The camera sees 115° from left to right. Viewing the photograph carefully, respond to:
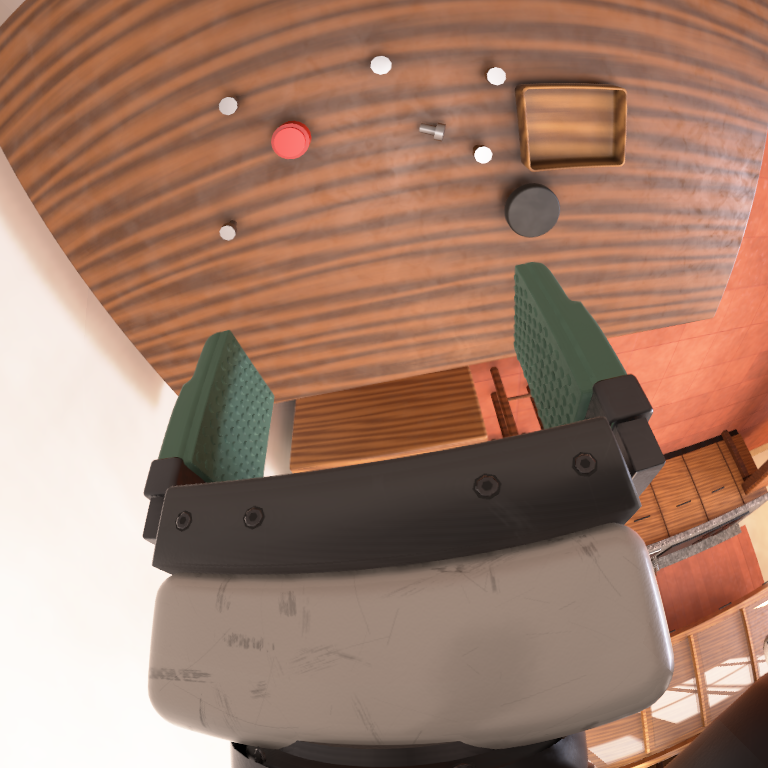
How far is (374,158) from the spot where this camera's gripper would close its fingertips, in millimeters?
466

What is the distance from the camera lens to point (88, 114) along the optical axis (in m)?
0.349

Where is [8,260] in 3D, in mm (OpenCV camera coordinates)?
(-771, -254, 486)

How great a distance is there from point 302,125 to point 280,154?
0.050 meters

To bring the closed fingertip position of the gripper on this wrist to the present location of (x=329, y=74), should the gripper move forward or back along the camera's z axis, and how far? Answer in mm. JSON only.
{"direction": "forward", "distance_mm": 252}

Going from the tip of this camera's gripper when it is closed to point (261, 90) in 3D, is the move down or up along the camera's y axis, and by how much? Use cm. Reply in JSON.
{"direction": "up", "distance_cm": 37.5}

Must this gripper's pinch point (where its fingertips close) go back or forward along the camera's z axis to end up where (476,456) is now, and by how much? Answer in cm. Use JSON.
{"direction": "back", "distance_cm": 6.5}

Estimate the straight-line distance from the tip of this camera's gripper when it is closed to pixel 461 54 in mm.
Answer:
488

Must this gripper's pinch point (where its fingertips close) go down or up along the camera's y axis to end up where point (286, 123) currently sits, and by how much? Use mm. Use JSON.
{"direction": "up", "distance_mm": 326}

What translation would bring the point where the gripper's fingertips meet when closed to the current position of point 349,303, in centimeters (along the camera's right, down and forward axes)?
(-6.1, -13.0, 55.1)

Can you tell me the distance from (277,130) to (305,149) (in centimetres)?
4.7

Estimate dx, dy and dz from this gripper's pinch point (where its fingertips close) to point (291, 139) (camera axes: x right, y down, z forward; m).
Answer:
(-0.119, -0.304, 0.291)

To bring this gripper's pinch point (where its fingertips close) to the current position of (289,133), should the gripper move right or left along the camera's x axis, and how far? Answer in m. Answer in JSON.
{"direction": "left", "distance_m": 0.121}

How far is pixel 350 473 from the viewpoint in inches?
2.71

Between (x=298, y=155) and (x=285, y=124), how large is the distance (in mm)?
49

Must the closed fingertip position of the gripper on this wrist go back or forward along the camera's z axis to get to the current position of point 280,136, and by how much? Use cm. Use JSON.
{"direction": "forward", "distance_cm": 28.5}

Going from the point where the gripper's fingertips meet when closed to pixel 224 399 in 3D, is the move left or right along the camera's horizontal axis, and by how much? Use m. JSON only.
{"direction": "left", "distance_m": 0.048}

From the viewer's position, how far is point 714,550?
9.885ft

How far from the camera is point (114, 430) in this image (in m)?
0.774

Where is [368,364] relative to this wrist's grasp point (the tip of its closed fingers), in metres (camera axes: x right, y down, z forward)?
(-0.031, -0.025, 0.675)
